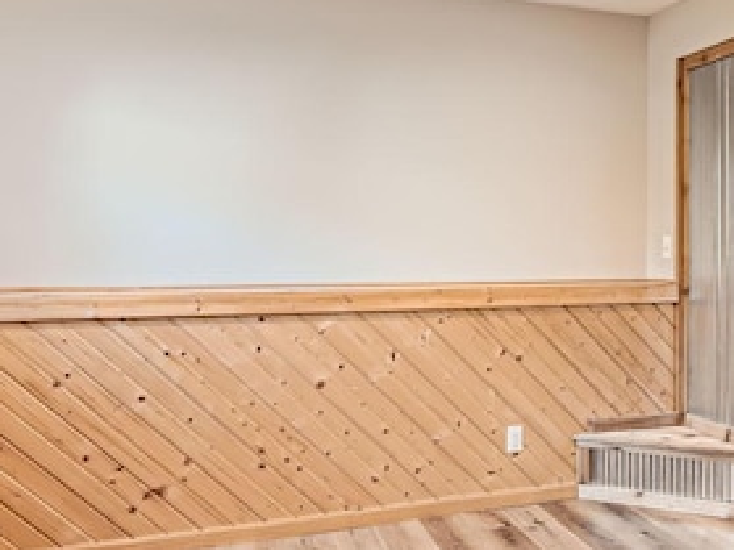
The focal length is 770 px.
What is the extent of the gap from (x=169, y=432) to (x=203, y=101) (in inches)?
61.0

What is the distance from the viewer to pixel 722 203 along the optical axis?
3.71m

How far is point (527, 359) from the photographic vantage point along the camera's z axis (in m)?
3.94

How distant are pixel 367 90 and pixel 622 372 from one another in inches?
80.3

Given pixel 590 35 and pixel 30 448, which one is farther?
pixel 590 35

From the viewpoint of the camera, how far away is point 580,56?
4248 mm

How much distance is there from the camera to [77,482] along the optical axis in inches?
143

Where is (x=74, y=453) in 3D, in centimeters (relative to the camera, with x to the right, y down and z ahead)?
(-118, 75, 364)

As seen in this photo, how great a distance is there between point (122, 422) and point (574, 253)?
2415mm

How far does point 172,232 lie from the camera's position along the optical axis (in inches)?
155

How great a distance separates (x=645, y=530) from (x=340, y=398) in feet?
5.18

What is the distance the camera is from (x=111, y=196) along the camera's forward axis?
389 centimetres

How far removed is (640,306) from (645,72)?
1438 mm

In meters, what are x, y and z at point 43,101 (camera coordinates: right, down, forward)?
(-1.38, -0.78, 3.83)

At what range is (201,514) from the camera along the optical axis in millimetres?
3721

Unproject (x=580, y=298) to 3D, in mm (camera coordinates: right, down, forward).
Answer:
(1138, 128, 3944)

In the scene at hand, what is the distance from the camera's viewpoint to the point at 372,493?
12.6 feet

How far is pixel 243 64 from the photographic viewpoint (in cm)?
396

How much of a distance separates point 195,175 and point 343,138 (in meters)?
0.72
